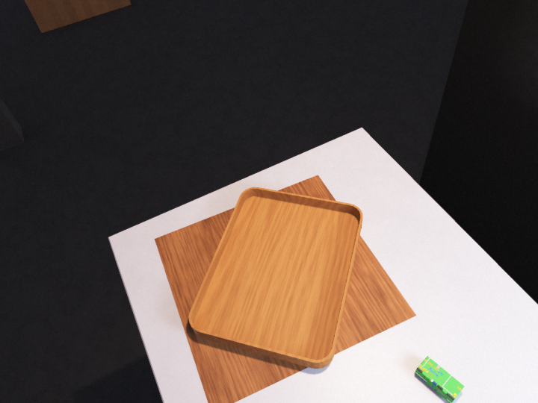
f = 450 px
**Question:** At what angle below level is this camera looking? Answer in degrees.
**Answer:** 51

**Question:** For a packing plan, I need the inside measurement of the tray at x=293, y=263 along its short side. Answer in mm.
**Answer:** 206

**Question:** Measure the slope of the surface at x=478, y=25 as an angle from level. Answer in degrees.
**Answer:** 90

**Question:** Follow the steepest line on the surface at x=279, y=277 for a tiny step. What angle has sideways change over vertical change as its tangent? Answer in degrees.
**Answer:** 90

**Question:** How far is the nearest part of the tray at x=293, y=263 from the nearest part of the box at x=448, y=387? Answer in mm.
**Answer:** 107

